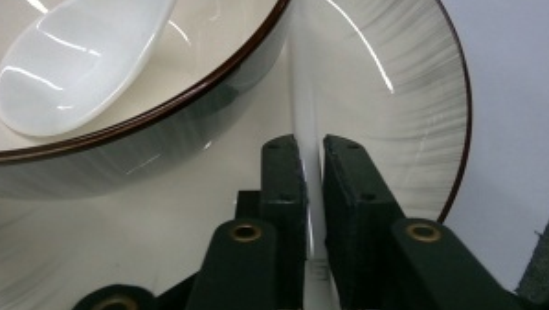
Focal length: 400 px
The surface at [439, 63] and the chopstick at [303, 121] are two inches apart.
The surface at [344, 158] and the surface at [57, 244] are four inches apart.
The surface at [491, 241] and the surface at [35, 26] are six inches apart.
